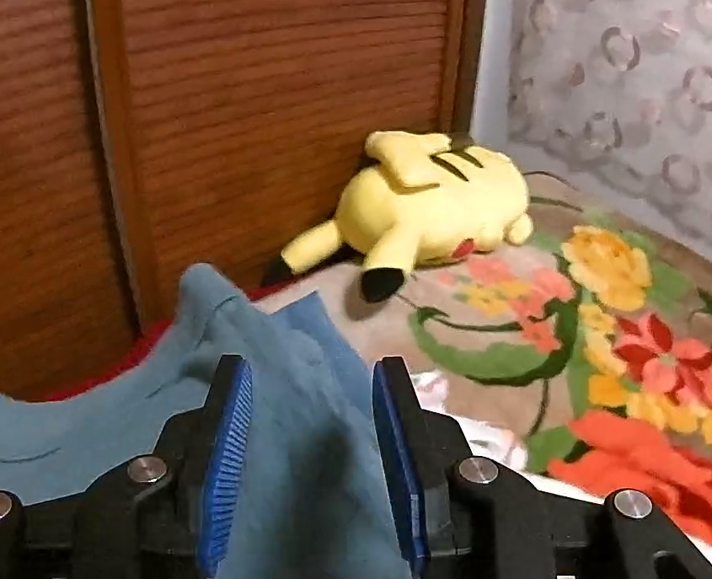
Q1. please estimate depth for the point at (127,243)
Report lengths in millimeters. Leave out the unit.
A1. 729

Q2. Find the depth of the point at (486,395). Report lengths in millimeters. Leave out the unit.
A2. 677

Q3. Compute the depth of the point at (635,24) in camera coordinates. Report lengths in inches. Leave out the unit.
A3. 53.1

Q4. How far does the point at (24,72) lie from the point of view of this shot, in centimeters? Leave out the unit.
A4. 51.8

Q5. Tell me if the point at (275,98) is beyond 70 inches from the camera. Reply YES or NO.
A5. NO

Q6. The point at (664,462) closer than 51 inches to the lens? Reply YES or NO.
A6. YES

